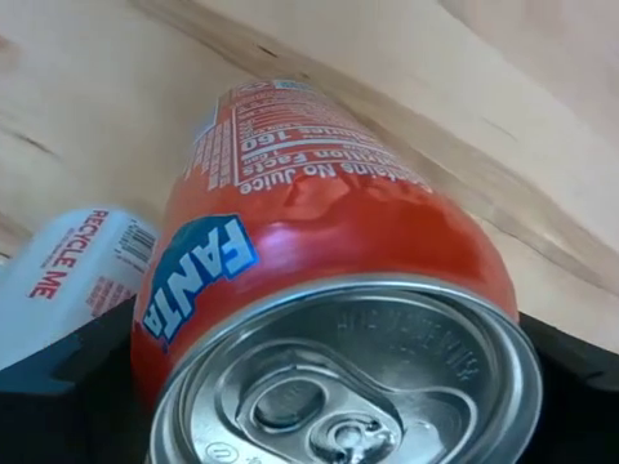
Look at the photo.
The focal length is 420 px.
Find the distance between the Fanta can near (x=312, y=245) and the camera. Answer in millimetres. 60 mm.
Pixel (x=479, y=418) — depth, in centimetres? 7 cm.
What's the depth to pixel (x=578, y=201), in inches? 8 in.
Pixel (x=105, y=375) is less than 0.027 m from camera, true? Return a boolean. False
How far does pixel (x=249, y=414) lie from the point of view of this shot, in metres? 0.07 m.
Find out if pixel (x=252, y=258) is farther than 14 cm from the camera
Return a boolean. False
